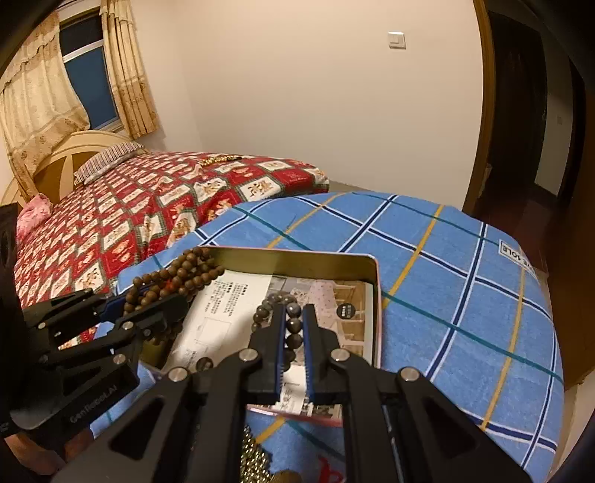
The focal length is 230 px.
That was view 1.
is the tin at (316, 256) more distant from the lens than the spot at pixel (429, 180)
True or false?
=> False
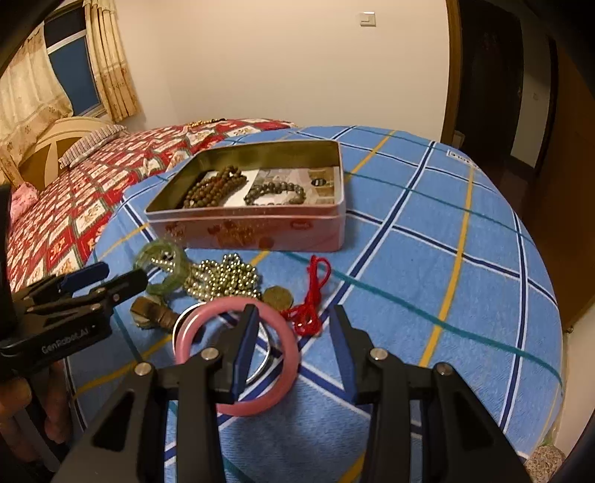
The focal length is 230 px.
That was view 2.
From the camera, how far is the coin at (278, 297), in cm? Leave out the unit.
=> 16.5
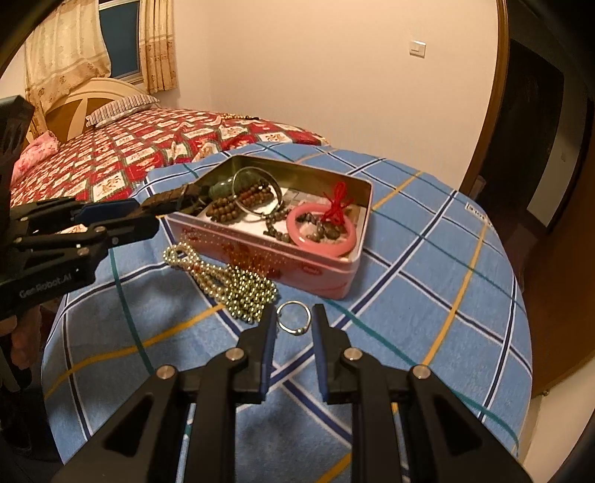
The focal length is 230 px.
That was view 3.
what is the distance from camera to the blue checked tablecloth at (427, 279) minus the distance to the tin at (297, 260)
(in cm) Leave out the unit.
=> 3.2
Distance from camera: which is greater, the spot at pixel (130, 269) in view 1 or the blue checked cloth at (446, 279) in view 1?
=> spot at pixel (130, 269) in view 1
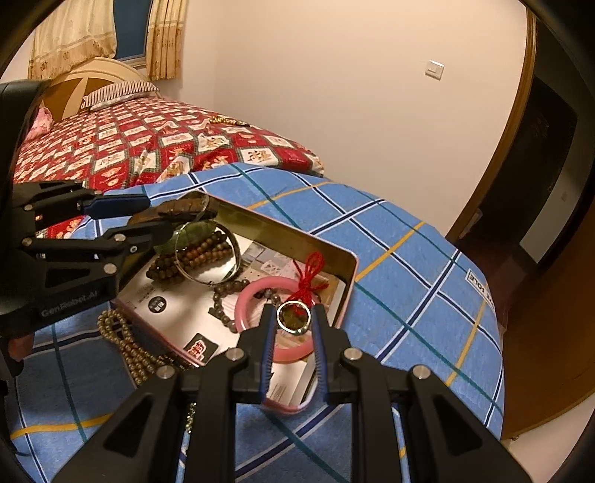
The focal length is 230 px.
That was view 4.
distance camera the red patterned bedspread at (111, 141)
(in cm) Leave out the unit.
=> 46.4
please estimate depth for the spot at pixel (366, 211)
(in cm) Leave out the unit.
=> 32.4
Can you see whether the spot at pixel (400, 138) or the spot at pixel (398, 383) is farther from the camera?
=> spot at pixel (400, 138)
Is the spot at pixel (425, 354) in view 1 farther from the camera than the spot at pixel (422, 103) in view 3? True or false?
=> False
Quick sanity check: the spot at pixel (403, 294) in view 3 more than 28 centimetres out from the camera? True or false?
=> False
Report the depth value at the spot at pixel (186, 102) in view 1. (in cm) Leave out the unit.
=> 177.2
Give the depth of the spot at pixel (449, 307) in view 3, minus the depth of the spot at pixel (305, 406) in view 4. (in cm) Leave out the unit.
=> 7.2
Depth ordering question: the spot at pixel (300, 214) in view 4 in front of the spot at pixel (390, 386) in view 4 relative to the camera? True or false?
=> False
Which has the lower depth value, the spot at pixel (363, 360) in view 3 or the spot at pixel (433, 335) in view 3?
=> spot at pixel (363, 360) in view 3
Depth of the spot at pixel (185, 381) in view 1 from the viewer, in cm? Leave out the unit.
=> 6.1
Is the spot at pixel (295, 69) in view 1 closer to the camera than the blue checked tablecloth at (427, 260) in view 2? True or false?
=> False
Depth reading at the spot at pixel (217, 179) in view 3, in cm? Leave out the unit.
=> 27.9
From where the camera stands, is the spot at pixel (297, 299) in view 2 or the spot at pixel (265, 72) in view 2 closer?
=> spot at pixel (297, 299) in view 2
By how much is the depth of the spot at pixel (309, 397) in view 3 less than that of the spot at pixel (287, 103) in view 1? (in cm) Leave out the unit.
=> 111.9
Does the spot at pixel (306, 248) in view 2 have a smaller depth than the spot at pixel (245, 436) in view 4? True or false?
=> False
